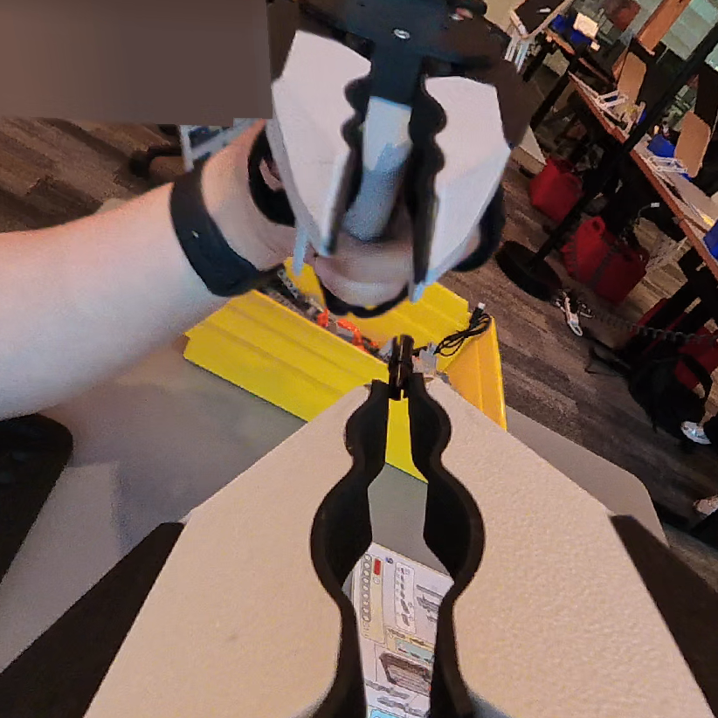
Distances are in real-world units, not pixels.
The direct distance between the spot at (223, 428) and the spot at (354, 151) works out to 43.2 cm.
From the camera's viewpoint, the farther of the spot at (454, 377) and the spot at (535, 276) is the spot at (535, 276).
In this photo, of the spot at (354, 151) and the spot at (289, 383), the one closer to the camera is the spot at (354, 151).
